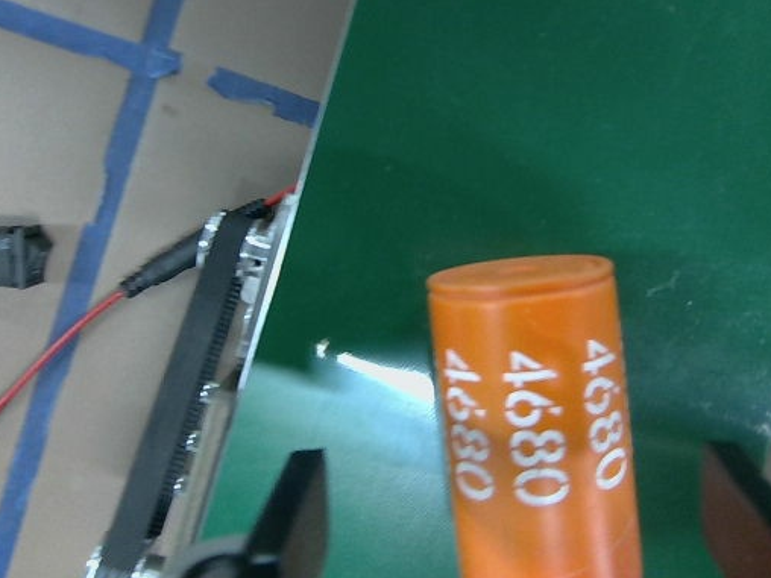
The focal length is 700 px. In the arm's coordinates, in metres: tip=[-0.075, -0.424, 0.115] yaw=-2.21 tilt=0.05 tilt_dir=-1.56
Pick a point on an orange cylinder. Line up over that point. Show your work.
Orange cylinder: at (536, 428)
Going straight down, the gripper lands at: (509, 469)
Offset right in the picture ≈ 0.005 m
Offset up in the picture ≈ 0.013 m
Picture right, in the arm's axes = (cos(yaw), sin(yaw)) = (cos(-2.21), sin(-2.21)) = (-0.597, -0.803)
Picture up, in the arm's axes = (-sin(yaw), cos(yaw)) = (0.803, -0.597)
Move = offset right × picture right + offset up × picture up = 0.005 × (-0.597, -0.803) + 0.013 × (0.803, -0.597) = (0.007, -0.012) m
Target = tip + move = (-0.075, -0.424) + (0.007, -0.012) = (-0.068, -0.436) m
Distance to move = √(0.007² + (-0.012)²) = 0.014 m
Lined up already (within 0.02 m)? 0.014 < 0.02, so yes
